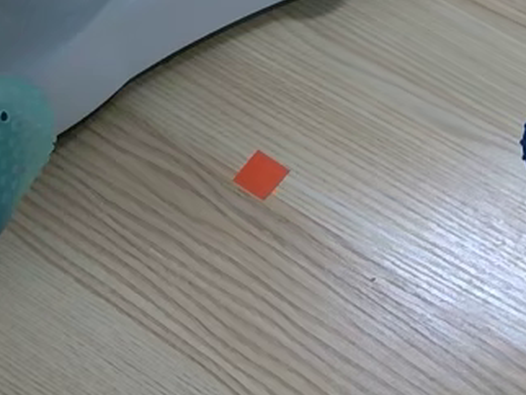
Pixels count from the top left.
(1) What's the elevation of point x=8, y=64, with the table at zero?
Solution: It's 5.7 cm up.
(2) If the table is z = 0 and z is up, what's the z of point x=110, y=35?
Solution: Its height is 5.4 cm.
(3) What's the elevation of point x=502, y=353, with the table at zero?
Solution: Its height is 0.0 cm.
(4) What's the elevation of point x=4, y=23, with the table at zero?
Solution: It's 6.2 cm up.
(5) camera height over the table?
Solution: The camera is at 28.4 cm.
